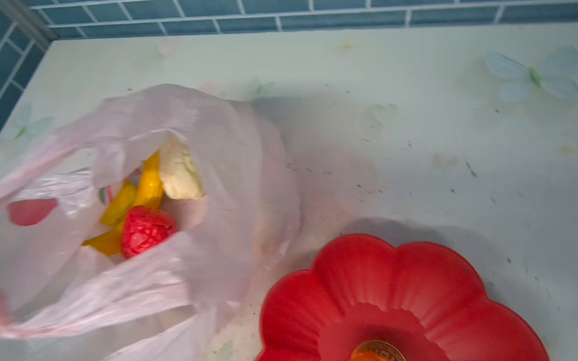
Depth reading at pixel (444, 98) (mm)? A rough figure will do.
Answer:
That's 428mm.
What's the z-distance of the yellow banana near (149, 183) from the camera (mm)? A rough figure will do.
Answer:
About 388mm.
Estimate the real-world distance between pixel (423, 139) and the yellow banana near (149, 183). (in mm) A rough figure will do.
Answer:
Straight line: 368mm.
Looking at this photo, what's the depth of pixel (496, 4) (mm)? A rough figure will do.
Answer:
Pixel (496, 4) sits about 490mm away.
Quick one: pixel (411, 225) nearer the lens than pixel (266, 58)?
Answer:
Yes.
